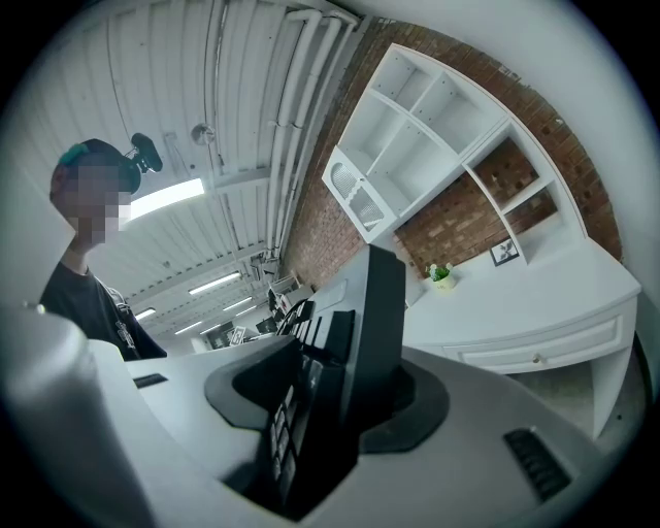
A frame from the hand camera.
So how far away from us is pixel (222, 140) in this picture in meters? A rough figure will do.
1.2 m
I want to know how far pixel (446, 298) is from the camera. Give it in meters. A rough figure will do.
0.7 m
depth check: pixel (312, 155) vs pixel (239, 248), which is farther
pixel (239, 248)
